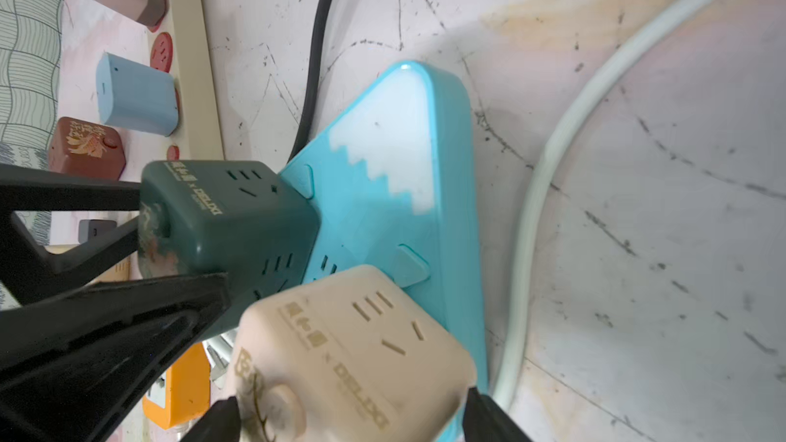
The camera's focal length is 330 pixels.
(1) If you cropped inward from the left edge of this photo, which would be cut off first, the white plug or the brown cube seen at [87, 152]?
A) the brown cube
B) the white plug
Solution: A
(2) Suppose the white plug slid a tiny bit right within the picture. Would its on-screen distance from the brown cube seen at [87, 152] grow?
A) no
B) yes
Solution: B
(3) Would the white plug need a longer hook than the brown cube seen at [87, 152] to pull it in to the camera?
A) yes
B) no
Solution: B
